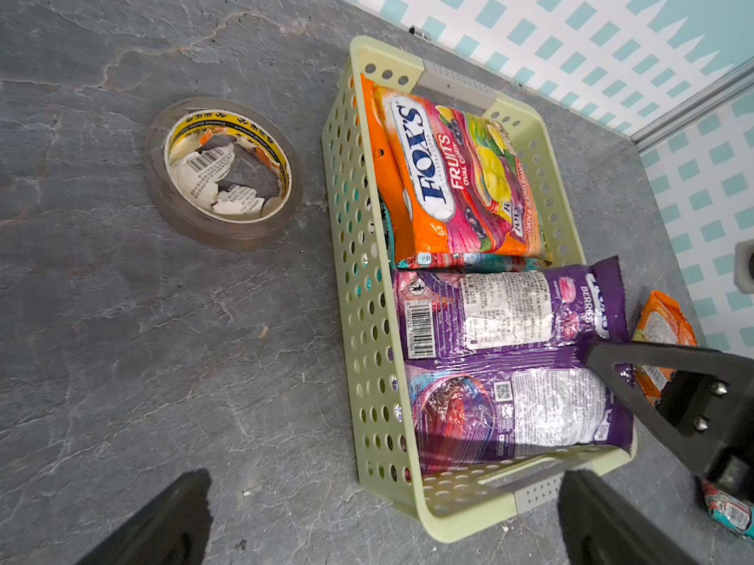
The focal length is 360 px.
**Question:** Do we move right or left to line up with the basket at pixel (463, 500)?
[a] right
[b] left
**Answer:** [a] right

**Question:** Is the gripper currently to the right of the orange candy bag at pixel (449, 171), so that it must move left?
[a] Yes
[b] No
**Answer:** [b] No

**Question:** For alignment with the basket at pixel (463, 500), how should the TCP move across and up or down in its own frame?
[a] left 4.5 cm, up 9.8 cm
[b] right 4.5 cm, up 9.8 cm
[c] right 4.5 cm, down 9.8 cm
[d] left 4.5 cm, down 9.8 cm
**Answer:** [c] right 4.5 cm, down 9.8 cm

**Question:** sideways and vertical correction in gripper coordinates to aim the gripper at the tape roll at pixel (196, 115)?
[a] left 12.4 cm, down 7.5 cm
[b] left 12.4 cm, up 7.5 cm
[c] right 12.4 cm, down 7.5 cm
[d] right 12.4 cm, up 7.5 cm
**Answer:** [b] left 12.4 cm, up 7.5 cm

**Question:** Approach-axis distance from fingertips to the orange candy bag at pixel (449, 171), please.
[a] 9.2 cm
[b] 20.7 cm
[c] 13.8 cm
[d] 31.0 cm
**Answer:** [b] 20.7 cm

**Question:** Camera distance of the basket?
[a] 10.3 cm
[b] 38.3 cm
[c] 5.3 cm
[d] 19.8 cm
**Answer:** [d] 19.8 cm

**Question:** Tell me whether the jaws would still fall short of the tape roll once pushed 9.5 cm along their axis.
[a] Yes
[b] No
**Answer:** [a] Yes

